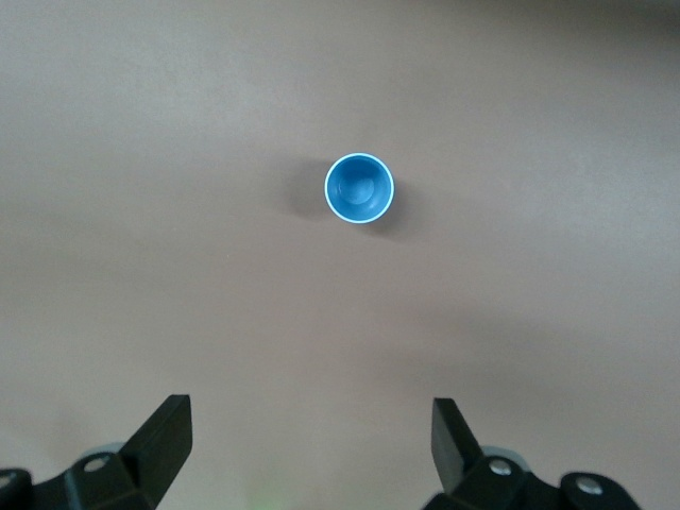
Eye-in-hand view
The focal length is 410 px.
Query: how far apart the surface at <259, 332> and the surface at <254, 222>
In metres, please.
Result: 0.163
Query: Checking: how far is the surface at <500, 55> from my camera right now, in metres?
Result: 0.533
Query: What's the depth to the surface at <259, 332>, in metres?
Result: 0.611
Query: What depth does the camera see the surface at <29, 121> at, in metres?
Result: 0.564
Query: The surface at <630, 453> closer than the surface at <461, 420>?
Result: No
Query: What depth would a depth sensor at the camera report for the surface at <254, 222>, in metres?
Result: 0.582
Query: Camera-to-surface at <328, 57> range, in metres?
Result: 0.540
